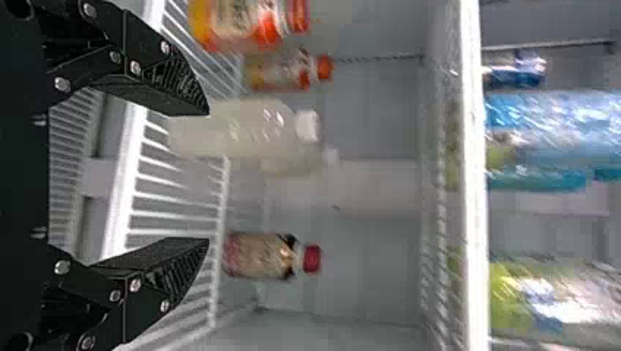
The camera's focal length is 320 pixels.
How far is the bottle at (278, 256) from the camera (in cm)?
42.7
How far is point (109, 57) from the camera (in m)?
0.12
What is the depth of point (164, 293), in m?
0.14
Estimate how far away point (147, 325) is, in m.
0.13
